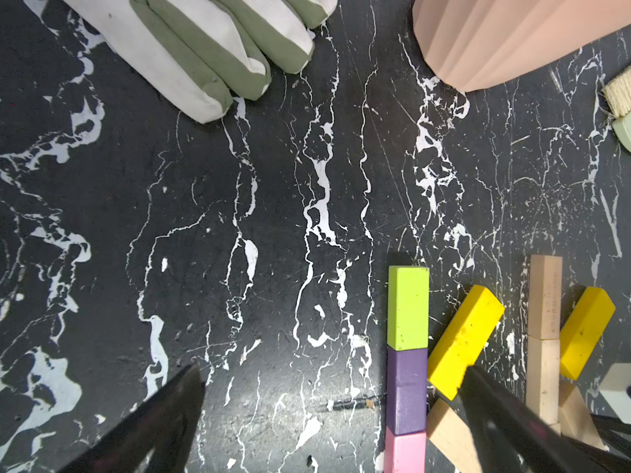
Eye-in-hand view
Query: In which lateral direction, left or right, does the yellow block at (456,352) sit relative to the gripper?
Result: Right
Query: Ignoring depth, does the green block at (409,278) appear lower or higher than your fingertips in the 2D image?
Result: Higher
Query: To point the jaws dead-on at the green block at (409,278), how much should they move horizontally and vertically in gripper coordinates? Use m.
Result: 0.057m to the right, 0.038m down
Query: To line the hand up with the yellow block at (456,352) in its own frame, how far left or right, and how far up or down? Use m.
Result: 0.100m to the right, 0.097m down
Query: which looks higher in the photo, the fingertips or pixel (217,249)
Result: Pixel (217,249)
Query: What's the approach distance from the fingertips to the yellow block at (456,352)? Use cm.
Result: 9.3cm
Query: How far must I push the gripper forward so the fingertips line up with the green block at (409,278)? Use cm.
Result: 10.9cm
